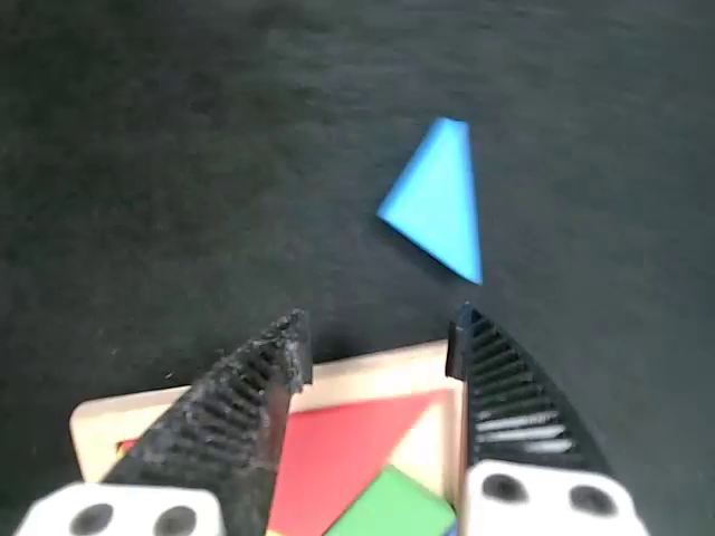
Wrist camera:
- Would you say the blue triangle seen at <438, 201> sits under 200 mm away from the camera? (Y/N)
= Y.
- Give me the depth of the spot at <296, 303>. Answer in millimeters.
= 150
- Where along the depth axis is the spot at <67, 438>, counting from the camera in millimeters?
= 145
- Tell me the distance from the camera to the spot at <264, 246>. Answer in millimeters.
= 144
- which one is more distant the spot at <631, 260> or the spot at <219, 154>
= spot at <631, 260>
